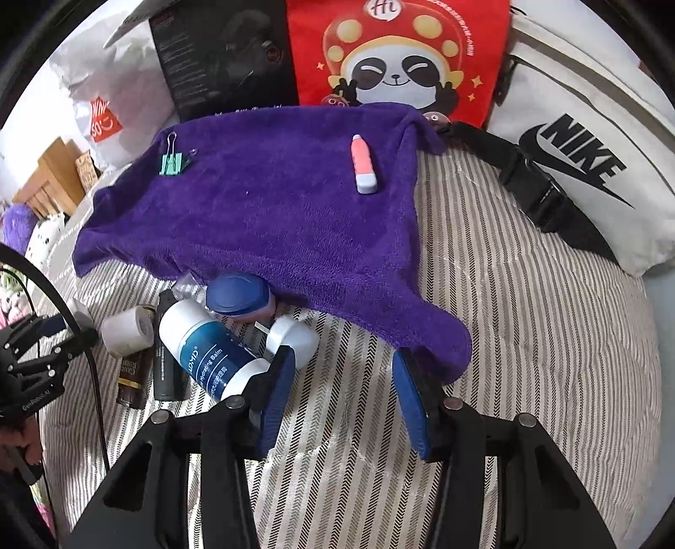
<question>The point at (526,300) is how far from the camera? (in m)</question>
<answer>0.154</answer>
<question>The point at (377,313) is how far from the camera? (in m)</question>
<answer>0.128</answer>
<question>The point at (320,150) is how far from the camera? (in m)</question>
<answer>0.236</answer>
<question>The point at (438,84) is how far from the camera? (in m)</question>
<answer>0.203</answer>
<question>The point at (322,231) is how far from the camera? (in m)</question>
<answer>0.182</answer>
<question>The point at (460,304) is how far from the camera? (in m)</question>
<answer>0.155</answer>
